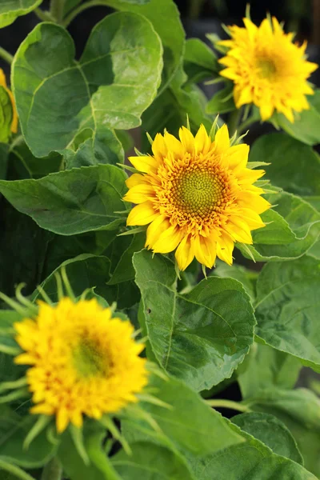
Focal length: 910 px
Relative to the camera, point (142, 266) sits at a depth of 0.712 meters.
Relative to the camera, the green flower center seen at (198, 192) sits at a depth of 0.723 meters.
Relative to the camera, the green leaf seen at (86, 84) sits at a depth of 0.843 meters.
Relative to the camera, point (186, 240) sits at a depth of 0.712 meters.
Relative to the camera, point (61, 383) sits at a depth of 0.575 meters.
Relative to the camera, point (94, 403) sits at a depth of 0.574 meters.
